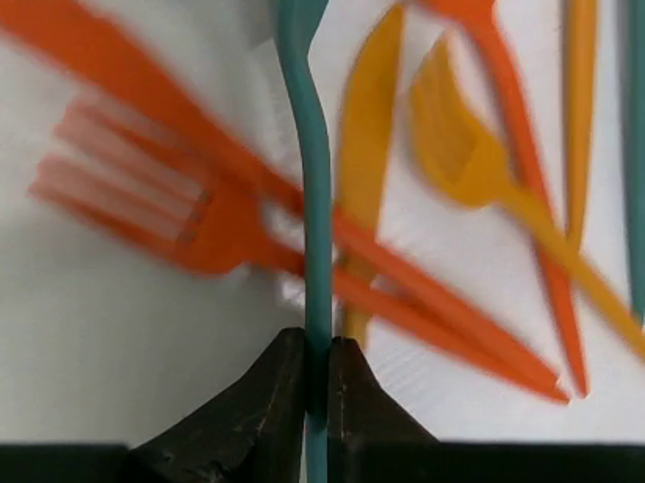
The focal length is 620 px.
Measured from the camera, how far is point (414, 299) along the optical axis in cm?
16.0

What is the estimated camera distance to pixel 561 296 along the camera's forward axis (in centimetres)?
18.8

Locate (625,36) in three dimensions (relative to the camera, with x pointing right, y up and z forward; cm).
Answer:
(9.0, 6.1, 18.3)

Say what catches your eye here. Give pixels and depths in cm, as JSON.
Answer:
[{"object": "orange knife", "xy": [77, 30], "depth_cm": 11.6}, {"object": "orange fork", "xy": [155, 203], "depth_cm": 12.8}, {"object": "teal spoon", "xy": [313, 211], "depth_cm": 13.3}]

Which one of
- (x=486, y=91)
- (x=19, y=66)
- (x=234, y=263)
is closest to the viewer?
(x=19, y=66)

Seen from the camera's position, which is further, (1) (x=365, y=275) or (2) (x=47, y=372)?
(1) (x=365, y=275)

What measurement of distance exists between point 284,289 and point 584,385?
122mm

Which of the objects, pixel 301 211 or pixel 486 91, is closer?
pixel 301 211

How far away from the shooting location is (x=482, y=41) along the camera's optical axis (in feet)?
0.507

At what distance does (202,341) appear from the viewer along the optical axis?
0.140m

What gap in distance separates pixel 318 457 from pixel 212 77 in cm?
9.0

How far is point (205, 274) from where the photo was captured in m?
0.135

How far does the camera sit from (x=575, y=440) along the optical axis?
0.213m

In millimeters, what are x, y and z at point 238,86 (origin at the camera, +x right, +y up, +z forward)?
(-18, 33, 133)

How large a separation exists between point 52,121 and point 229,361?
6.4 centimetres

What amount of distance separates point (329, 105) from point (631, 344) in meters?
0.145

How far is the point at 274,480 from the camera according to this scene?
0.088 meters

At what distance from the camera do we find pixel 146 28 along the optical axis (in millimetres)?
123
